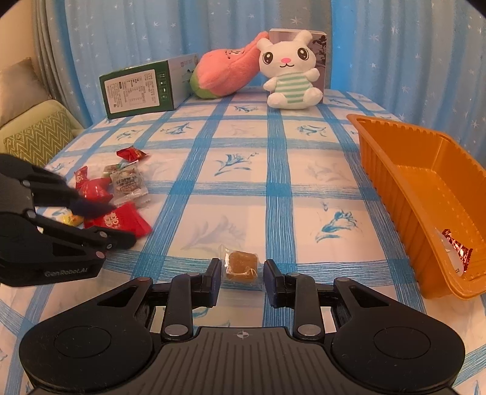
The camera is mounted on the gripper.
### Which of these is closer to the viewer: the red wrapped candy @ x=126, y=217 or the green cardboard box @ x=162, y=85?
the red wrapped candy

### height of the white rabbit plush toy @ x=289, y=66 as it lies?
15.3 centimetres

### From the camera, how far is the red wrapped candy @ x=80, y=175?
28.1 centimetres

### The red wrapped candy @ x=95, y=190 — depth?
23.4 centimetres

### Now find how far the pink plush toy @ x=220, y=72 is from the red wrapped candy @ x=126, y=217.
42.1 centimetres

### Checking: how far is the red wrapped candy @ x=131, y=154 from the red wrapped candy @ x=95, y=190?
10.5 centimetres

